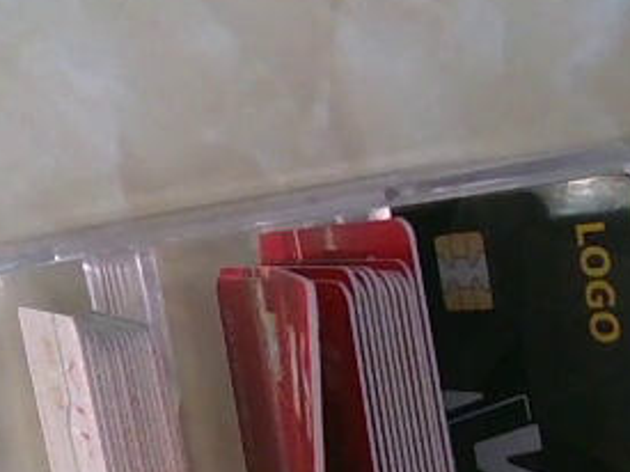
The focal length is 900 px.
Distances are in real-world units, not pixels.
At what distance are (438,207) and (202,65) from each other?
0.222 ft

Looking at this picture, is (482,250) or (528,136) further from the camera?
(528,136)

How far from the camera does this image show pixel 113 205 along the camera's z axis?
17.6cm

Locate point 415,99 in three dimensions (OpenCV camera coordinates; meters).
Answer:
(0.020, -0.026, 0.177)

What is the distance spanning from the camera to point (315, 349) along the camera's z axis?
0.348ft

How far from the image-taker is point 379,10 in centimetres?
17.7

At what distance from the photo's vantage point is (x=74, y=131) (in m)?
0.175

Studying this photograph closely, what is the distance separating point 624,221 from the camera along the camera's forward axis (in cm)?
10.9

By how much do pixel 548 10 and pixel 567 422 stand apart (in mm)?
92

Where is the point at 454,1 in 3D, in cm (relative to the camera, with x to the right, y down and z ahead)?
(2.7, -4.5, 17.7)

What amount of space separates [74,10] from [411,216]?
0.084m

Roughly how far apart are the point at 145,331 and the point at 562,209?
0.057 meters

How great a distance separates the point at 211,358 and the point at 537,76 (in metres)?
0.084

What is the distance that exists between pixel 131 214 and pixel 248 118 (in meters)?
0.029

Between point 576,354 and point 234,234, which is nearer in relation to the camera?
point 576,354

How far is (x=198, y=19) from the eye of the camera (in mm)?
175

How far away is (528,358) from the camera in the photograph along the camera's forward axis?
0.395 feet

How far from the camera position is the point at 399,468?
0.111 metres

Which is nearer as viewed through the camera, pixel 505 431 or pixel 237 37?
pixel 505 431

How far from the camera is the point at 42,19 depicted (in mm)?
174

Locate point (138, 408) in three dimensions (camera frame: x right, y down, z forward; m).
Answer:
(-0.024, 0.023, 0.121)
